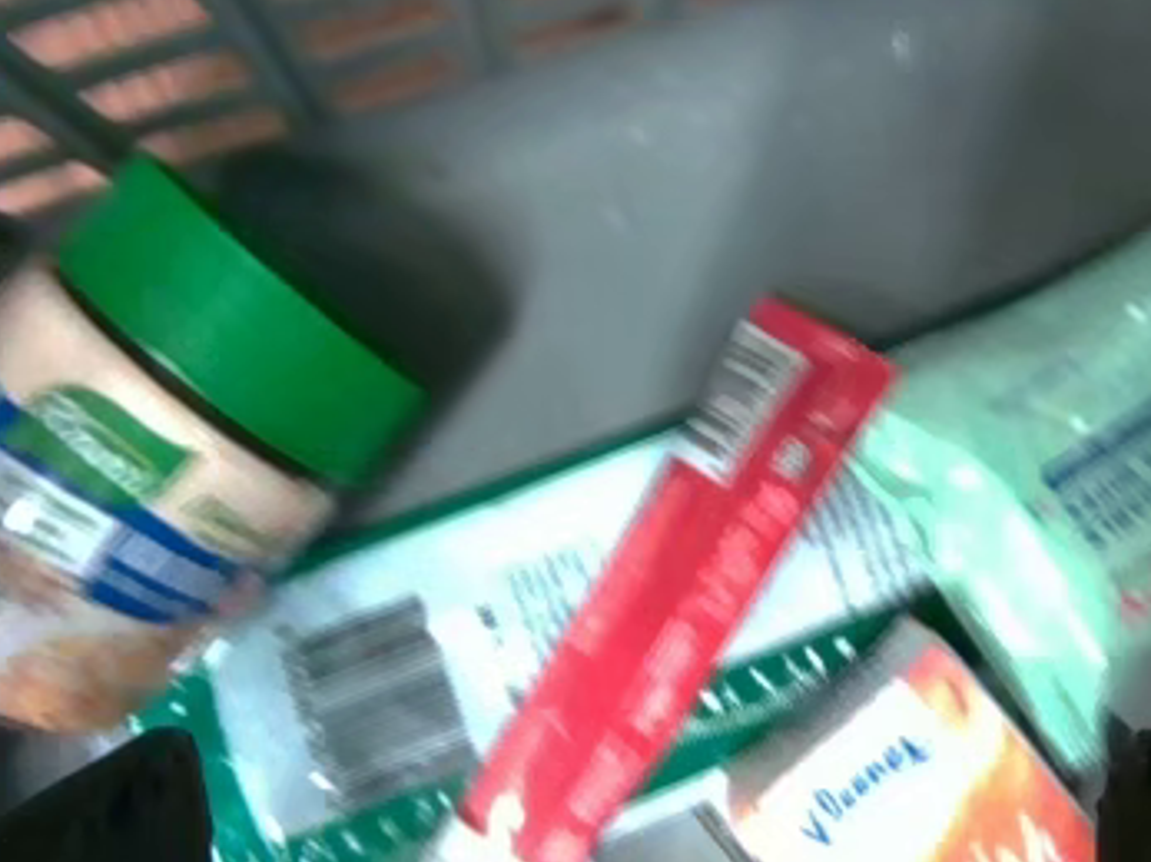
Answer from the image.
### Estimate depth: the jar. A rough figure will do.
Approximately 6 inches.

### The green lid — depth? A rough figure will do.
Approximately 6 inches.

